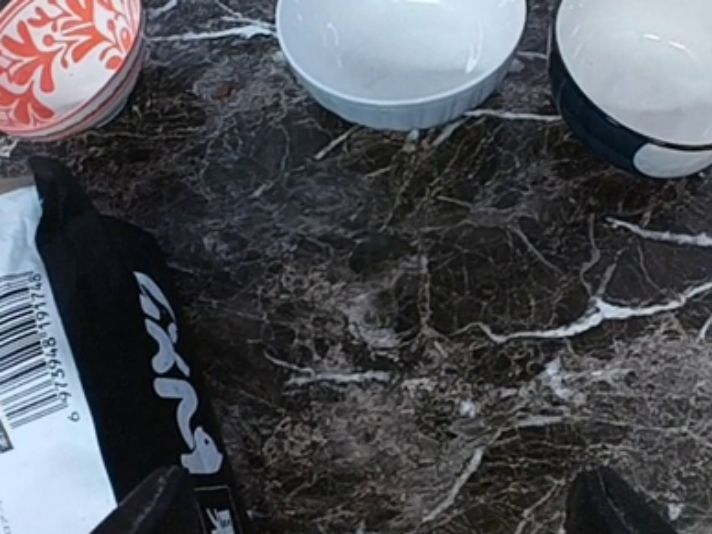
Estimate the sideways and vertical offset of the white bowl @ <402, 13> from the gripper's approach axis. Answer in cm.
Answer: 1.1 centimeters to the right; 2.8 centimeters up
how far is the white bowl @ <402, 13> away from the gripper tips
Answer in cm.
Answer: around 27.9 centimeters
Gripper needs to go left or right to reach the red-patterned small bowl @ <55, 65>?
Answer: left
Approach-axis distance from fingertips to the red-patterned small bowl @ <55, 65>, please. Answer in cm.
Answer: around 29.2 centimeters
